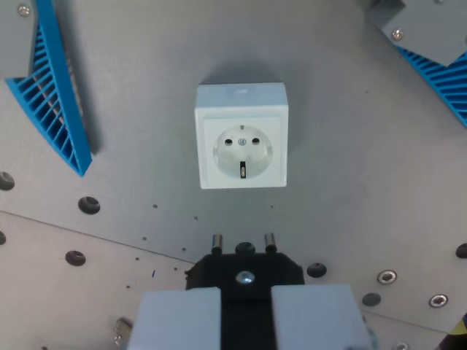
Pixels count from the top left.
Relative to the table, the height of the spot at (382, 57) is 0 millimetres.
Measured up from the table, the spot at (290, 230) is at 0 millimetres.
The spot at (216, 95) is 22 millimetres above the table.
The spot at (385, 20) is 32 millimetres above the table.
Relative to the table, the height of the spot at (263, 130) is 48 millimetres.
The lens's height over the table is 315 millimetres.
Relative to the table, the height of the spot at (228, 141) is 31 millimetres.
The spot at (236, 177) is 47 millimetres above the table.
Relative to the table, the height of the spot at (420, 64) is 28 millimetres.
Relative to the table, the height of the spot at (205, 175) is 47 millimetres.
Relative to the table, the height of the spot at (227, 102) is 36 millimetres.
